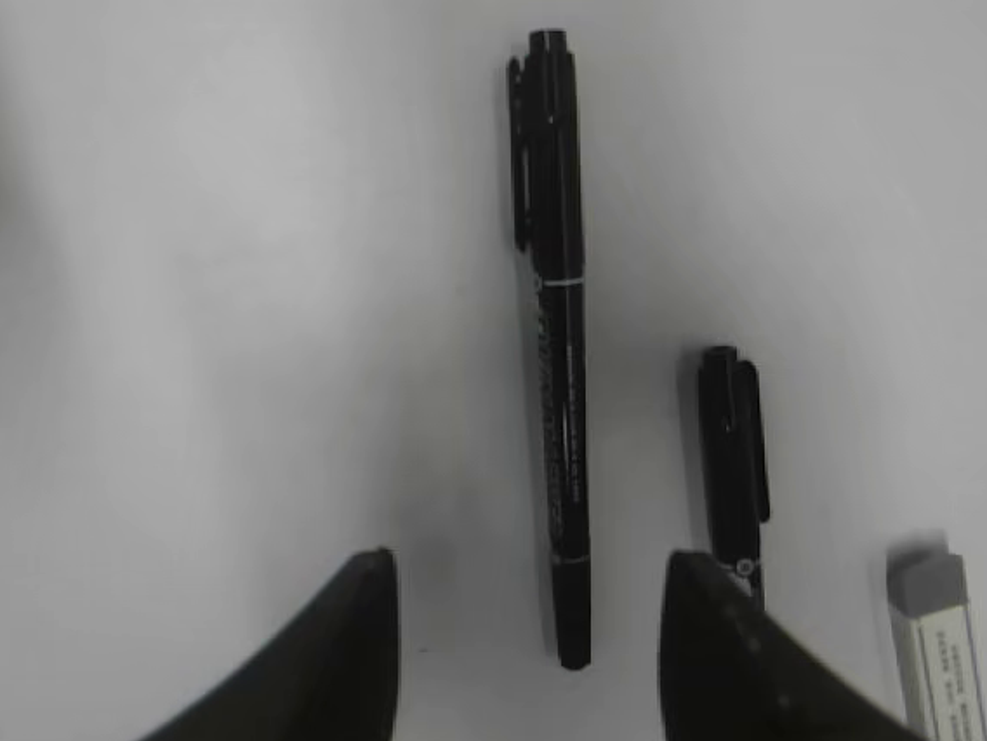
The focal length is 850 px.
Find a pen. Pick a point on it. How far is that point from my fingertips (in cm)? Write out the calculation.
Where the fingertips would meet: at (530, 637), depth ≈ 12.0 cm
Pen: at (539, 84), depth ≈ 16.9 cm
Forward = object depth - fingertip depth = 16.9 - 12.0 = 4.9 cm
Right of the fingertips ≈ 0.3 cm
Down from the fingertips ≈ -9.4 cm
Straight-line distance = sqrt(forward^2 + right^2 + down^2) = sqrt(4.9^2 + 0.3^2 + (-9.4)^2) = 10.6 cm
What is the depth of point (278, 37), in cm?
16.9
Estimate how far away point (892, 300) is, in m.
0.194
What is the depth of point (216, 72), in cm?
16.9
